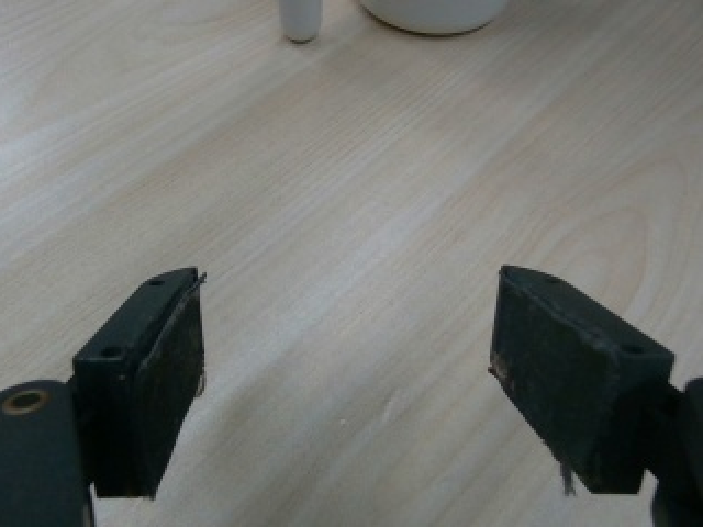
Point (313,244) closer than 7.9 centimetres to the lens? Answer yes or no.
No.
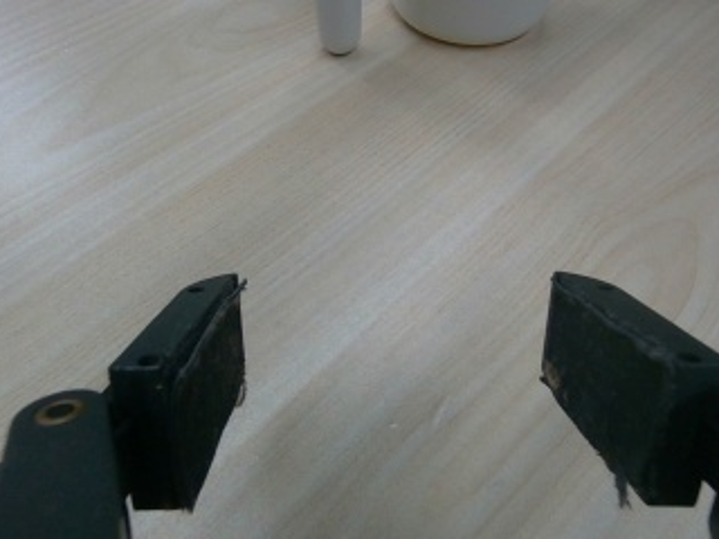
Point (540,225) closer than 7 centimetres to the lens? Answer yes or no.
No.
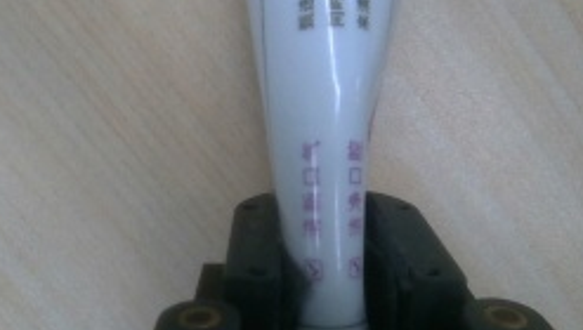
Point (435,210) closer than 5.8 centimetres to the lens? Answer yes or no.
No.
